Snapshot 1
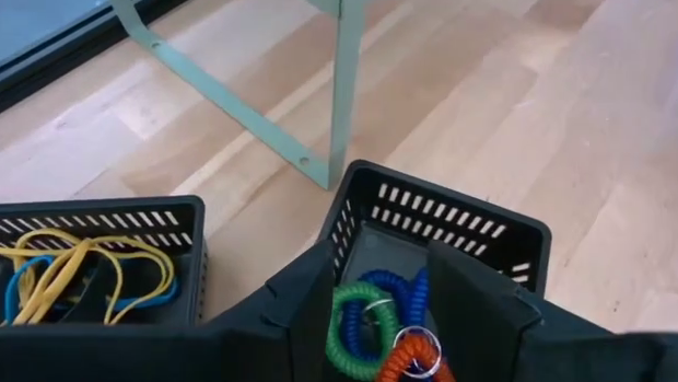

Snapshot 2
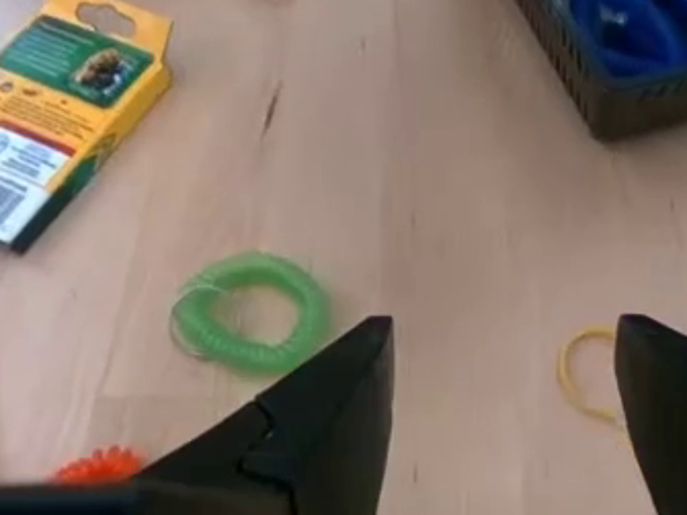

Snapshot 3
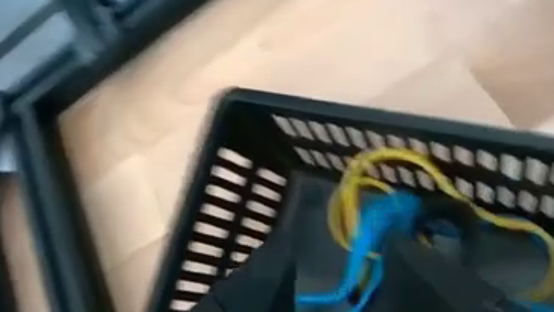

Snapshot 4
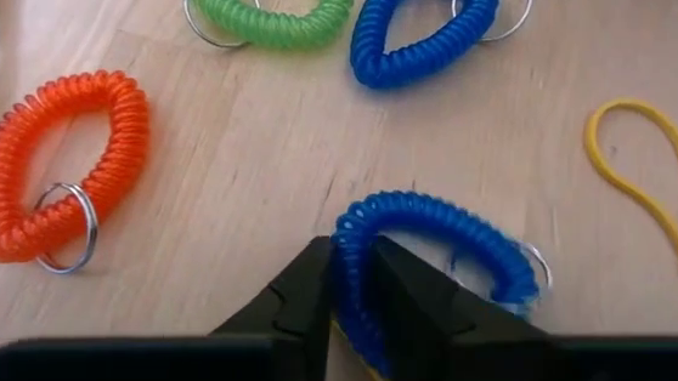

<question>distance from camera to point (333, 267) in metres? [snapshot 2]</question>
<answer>0.251 m.</answer>
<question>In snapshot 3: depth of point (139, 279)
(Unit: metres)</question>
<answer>0.230 m.</answer>
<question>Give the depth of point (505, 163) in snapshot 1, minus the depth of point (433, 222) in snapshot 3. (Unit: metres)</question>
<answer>0.090 m.</answer>
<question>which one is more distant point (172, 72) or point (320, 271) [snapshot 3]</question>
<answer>Point (172, 72).</answer>
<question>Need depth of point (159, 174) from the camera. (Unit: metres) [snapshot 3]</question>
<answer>0.243 m.</answer>
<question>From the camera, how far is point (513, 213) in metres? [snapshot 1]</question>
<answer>0.185 m.</answer>
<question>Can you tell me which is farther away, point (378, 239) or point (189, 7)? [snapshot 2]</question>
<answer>Point (189, 7).</answer>
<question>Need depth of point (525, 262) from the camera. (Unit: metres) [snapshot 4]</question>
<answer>0.106 m.</answer>
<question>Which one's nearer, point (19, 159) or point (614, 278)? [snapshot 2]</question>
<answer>Point (614, 278).</answer>
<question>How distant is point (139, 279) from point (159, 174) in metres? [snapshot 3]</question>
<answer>0.051 m.</answer>
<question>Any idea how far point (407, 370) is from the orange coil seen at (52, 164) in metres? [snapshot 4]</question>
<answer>0.112 m.</answer>
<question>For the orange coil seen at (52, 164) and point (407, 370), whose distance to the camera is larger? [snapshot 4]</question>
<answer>The orange coil seen at (52, 164).</answer>
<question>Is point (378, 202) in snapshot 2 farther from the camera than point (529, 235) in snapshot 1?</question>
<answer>Yes.</answer>
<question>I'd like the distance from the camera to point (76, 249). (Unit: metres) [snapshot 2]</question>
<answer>0.270 m.</answer>
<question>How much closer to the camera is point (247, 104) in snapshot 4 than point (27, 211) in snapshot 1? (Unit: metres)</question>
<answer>0.060 m.</answer>
